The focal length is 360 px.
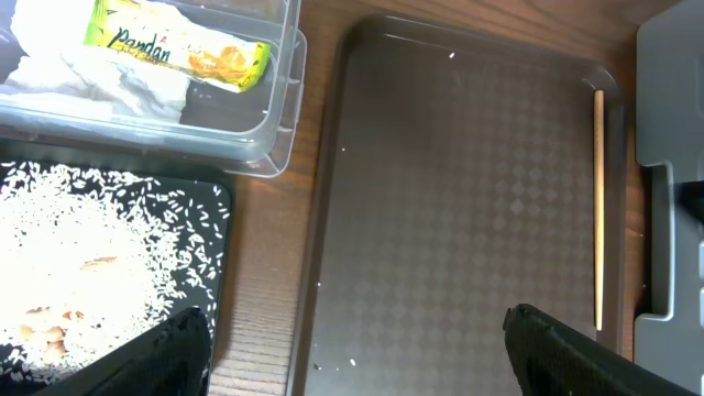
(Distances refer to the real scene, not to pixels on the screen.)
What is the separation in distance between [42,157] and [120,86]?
8.9cm

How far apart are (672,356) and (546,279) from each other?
0.388 feet

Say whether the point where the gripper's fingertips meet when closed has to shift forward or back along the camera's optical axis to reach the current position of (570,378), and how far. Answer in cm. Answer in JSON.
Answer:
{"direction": "back", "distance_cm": 2.7}

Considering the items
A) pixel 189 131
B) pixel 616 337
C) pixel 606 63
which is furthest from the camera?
pixel 606 63

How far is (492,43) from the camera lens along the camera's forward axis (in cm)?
35.1

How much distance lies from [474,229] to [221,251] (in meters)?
0.227

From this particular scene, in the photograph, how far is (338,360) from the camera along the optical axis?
0.302 meters

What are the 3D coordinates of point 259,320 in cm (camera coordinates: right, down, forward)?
(-8.0, 10.1, 29.7)

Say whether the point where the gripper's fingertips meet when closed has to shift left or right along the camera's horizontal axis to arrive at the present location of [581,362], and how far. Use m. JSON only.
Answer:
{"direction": "right", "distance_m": 0.042}

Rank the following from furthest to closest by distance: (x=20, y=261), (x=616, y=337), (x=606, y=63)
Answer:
(x=606, y=63)
(x=616, y=337)
(x=20, y=261)

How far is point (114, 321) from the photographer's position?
277mm

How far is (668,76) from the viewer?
353mm

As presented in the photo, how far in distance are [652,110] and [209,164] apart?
1.436 feet

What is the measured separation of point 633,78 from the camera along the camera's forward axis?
1.265 ft

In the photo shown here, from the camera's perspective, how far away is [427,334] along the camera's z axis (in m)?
0.316

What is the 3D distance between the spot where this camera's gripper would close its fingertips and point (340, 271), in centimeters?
21.8

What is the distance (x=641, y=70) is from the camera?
1.253 feet

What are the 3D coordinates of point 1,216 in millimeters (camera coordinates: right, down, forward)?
(-274, 13, 274)

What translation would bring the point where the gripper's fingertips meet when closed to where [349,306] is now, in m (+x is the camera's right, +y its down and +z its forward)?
(-0.004, 0.059, 0.213)

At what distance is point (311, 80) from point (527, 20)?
23.9cm

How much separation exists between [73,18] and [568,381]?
0.376 m

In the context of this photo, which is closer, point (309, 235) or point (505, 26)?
point (309, 235)

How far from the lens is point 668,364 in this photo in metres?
0.315

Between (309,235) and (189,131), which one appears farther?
(309,235)

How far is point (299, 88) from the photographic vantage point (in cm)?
32.3

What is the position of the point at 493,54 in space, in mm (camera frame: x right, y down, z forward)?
(139, -145, 357)

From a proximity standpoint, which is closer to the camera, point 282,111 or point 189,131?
point 189,131
